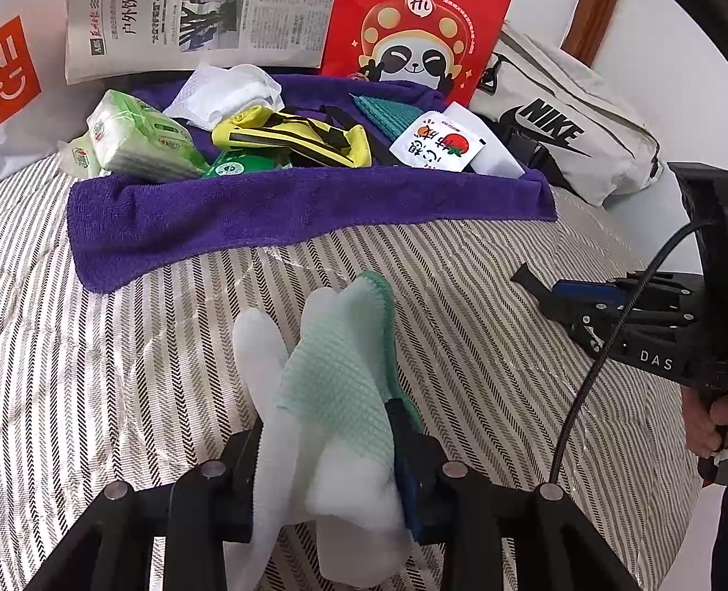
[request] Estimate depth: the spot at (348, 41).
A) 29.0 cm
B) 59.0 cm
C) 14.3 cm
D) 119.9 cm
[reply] A
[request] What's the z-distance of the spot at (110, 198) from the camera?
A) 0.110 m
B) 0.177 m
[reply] A
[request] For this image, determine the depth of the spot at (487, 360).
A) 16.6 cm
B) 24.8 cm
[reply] A
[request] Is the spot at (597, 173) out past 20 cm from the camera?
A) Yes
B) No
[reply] A
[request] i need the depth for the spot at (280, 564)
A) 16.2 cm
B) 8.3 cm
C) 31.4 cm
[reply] B
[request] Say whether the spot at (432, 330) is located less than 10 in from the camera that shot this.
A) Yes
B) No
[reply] A
